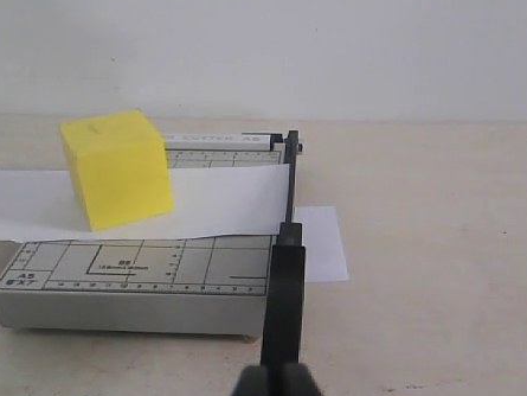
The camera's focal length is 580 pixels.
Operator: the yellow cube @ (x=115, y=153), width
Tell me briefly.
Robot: Something like 6.5 centimeters.
